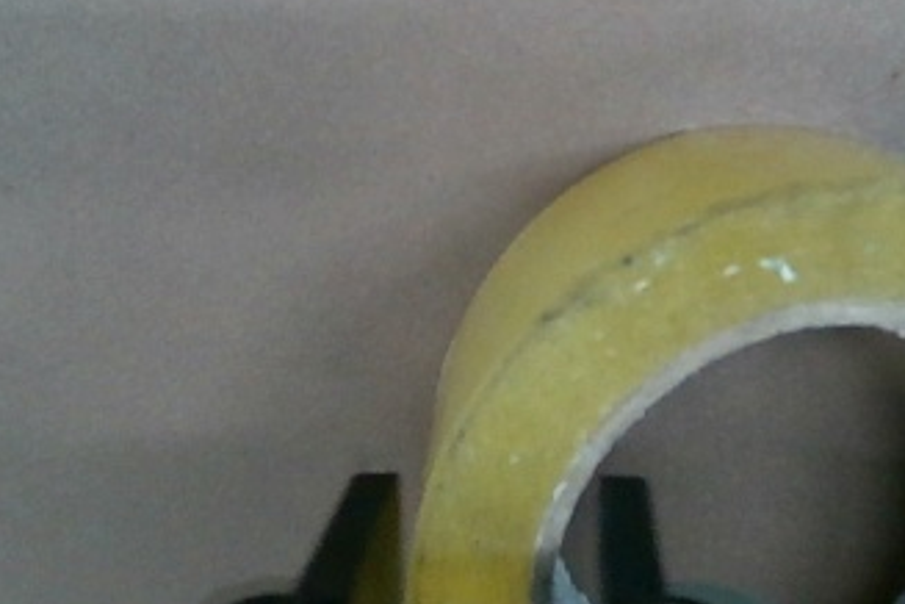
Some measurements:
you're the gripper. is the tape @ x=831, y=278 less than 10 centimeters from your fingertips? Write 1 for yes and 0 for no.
1
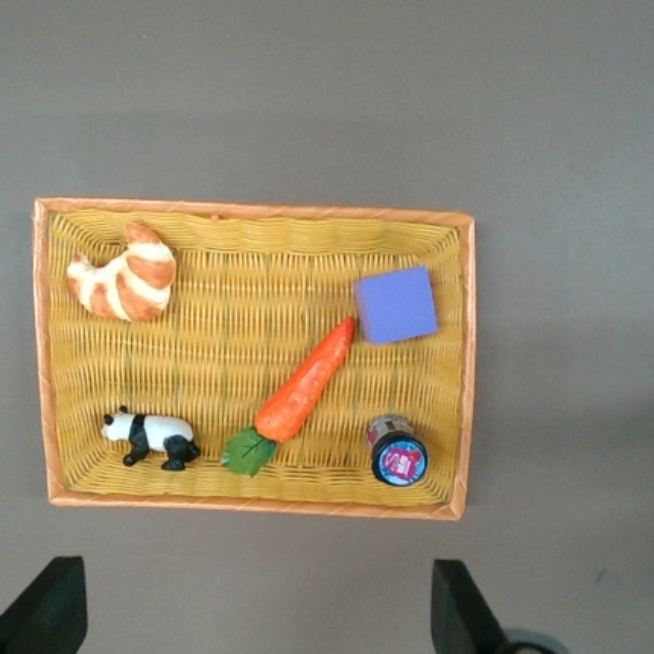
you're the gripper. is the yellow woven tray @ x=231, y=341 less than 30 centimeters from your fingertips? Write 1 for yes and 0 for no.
0
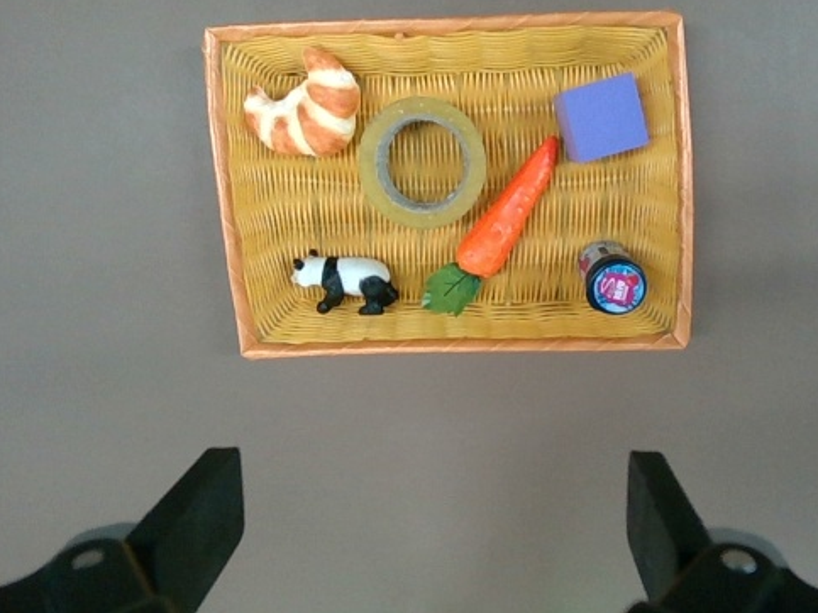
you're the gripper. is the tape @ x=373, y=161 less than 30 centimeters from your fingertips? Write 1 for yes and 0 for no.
0
